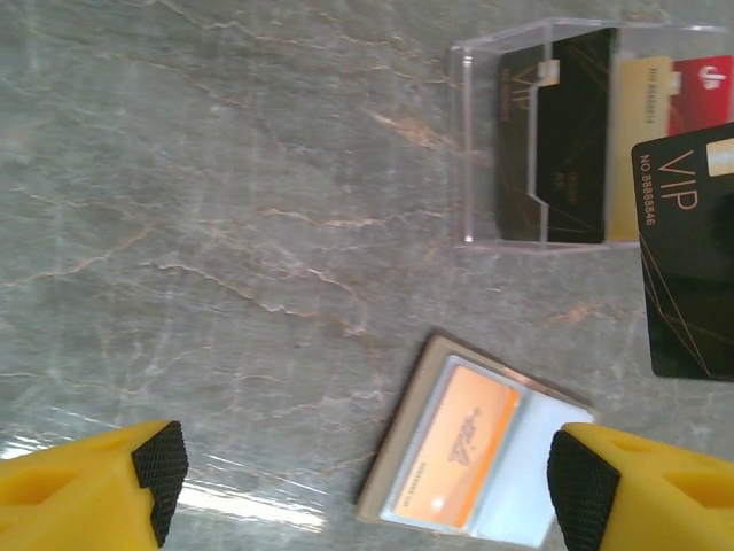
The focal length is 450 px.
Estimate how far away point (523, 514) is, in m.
0.284
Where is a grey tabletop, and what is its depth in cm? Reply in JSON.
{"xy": [173, 230], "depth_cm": 18.1}
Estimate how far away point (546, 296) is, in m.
0.278
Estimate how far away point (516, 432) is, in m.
0.270
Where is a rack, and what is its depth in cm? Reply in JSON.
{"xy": [482, 115], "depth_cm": 23.7}
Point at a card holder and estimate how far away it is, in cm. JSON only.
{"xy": [522, 488], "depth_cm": 28.0}
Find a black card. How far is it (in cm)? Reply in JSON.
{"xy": [688, 254], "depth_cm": 15.2}
